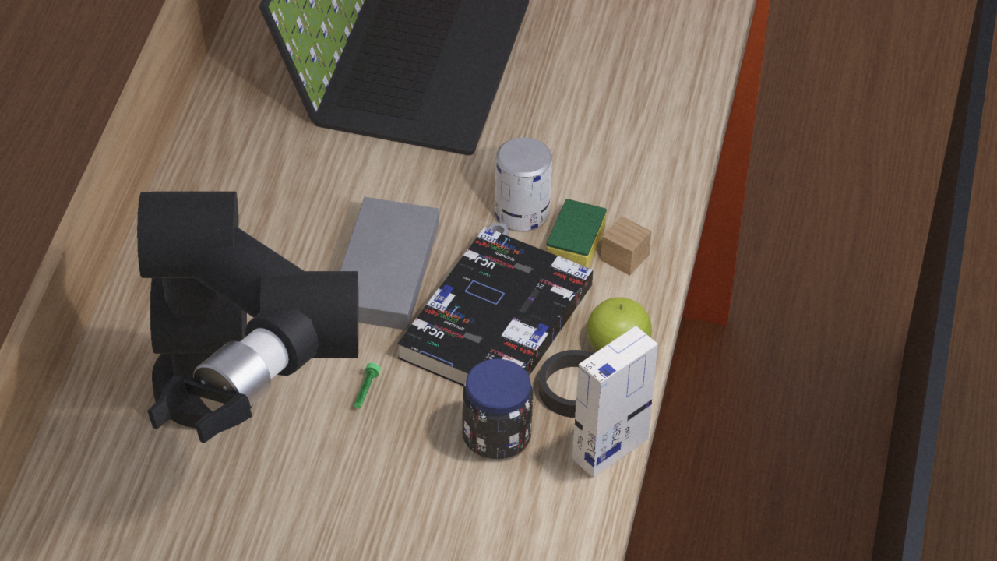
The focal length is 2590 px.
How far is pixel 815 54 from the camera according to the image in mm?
5046

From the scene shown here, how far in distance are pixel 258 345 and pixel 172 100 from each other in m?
0.746

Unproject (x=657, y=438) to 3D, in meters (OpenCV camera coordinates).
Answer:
(0.270, 0.267, 4.386)

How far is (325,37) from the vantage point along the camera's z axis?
3.608 m

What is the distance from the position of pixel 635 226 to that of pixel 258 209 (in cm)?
50.8

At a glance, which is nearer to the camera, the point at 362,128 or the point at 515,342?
the point at 515,342

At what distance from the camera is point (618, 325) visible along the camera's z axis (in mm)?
3253

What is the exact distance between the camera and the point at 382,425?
3.226 metres

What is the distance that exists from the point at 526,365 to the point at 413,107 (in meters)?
0.506

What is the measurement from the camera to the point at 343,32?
3.665m

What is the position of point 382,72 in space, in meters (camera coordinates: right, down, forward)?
(-0.163, -0.293, 3.643)

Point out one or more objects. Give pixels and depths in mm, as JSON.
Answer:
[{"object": "can", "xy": [523, 184], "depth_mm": 3387}, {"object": "box", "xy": [390, 259], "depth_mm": 3374}]

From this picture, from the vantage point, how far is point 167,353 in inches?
124.09

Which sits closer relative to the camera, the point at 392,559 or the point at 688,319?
the point at 392,559

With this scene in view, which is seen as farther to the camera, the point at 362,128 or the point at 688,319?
the point at 688,319

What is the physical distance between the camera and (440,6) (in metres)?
3.739

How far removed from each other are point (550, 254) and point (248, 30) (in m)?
0.627

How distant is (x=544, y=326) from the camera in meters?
3.305
